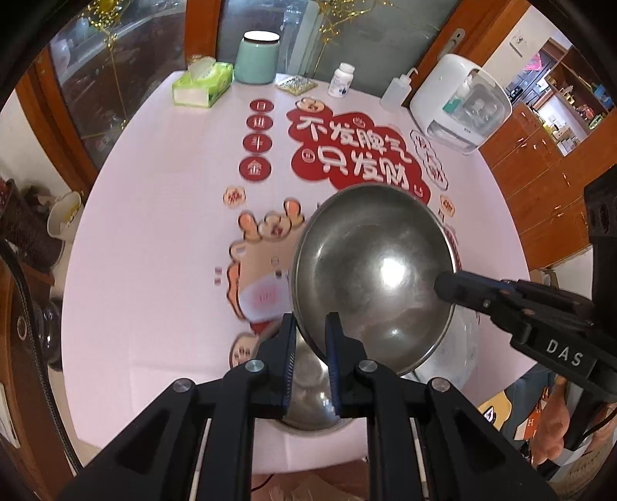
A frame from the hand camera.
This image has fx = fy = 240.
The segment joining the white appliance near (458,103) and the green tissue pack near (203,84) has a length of 669 millimeters.
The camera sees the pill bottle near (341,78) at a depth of 471 millimeters.
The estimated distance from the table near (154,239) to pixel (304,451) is 367 millimeters.
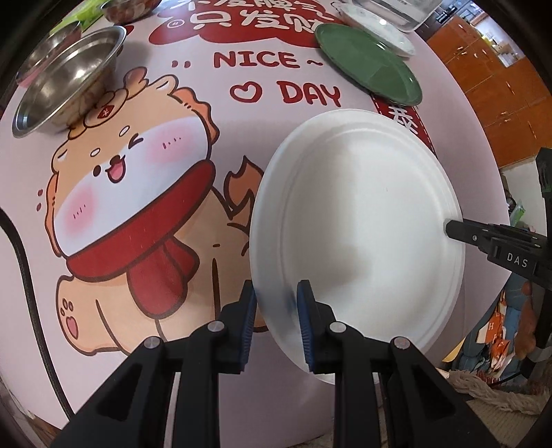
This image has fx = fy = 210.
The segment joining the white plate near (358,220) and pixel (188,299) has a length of 135 millimeters.
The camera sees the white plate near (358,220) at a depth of 151 millimeters.
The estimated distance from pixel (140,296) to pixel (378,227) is 187 millimeters.
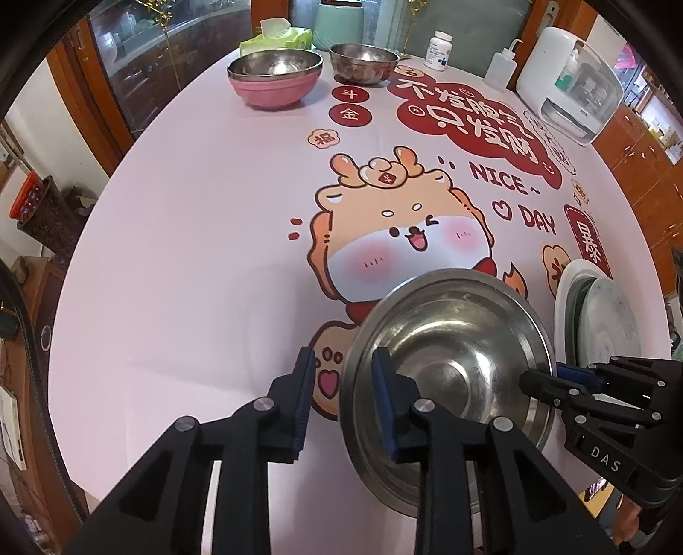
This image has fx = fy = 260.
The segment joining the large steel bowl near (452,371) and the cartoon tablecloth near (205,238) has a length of 224 millimeters.
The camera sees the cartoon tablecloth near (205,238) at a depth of 201 millimeters.
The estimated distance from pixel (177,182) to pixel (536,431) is 384 millimeters.
